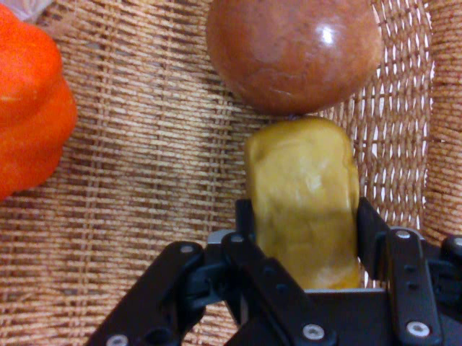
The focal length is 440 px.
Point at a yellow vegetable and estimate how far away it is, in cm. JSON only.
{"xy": [304, 184], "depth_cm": 18.1}
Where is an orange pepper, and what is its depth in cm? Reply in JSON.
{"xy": [37, 104], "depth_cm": 16.3}
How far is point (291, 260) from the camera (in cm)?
17.9
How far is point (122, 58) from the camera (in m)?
0.224
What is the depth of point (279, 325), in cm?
9.8
